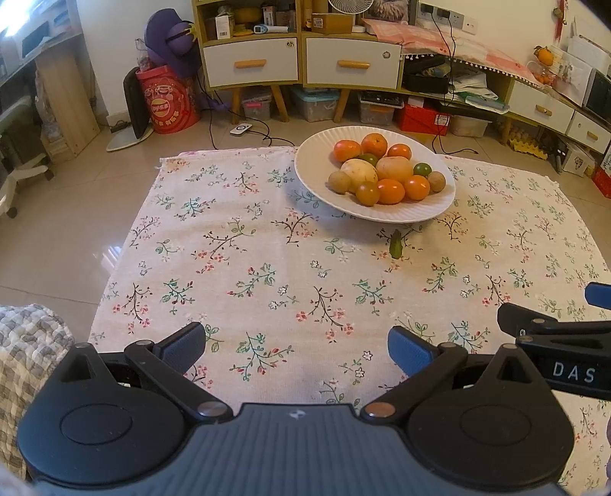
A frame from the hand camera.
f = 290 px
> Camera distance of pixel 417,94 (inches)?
About 37.2 in.
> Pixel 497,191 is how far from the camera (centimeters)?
About 37.2 cm.
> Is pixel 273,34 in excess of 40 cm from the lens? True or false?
True.
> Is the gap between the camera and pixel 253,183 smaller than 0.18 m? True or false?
False.
